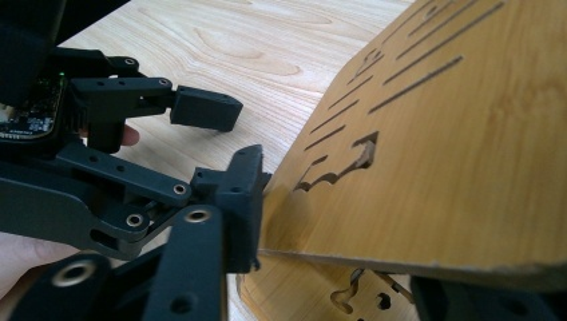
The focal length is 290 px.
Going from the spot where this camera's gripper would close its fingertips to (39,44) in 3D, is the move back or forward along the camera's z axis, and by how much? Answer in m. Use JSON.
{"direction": "back", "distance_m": 0.020}

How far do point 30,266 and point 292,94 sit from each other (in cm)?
16.4

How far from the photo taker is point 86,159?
0.108 metres

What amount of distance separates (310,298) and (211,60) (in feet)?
0.677

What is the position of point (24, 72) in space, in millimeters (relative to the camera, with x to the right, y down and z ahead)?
(-89, -30, 100)

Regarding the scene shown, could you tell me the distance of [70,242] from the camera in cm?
10.6

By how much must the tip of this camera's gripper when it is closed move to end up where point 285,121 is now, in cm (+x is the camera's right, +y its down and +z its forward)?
(-0.7, -3.2, 7.9)

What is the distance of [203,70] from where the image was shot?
0.245 meters

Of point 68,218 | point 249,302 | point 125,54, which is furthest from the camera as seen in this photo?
point 125,54

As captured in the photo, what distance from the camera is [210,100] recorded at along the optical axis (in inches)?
6.82

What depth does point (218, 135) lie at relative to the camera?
197mm

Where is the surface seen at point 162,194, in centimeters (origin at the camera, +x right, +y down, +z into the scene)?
(-4.7, 1.3, 11.2)

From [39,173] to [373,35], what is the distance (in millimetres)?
223

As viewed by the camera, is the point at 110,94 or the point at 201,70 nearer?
the point at 110,94

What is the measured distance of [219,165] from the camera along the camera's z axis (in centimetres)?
18.0

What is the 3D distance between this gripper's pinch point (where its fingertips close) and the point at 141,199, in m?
0.067

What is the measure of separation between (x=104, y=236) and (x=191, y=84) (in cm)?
16.1

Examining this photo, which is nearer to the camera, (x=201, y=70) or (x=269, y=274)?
(x=269, y=274)

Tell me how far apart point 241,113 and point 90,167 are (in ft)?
0.368

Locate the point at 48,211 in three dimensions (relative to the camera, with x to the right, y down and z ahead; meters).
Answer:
(-0.080, 0.018, 0.098)

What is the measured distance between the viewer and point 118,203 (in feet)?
0.352

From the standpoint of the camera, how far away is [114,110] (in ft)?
0.482

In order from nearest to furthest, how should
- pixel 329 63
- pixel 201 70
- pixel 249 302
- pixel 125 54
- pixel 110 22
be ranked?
pixel 249 302 → pixel 329 63 → pixel 201 70 → pixel 125 54 → pixel 110 22

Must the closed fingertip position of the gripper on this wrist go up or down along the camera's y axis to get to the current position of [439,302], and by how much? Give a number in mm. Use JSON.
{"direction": "down", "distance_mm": 19}

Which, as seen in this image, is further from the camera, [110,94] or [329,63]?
[329,63]

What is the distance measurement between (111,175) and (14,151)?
31 millimetres

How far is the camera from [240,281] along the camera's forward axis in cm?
13.6
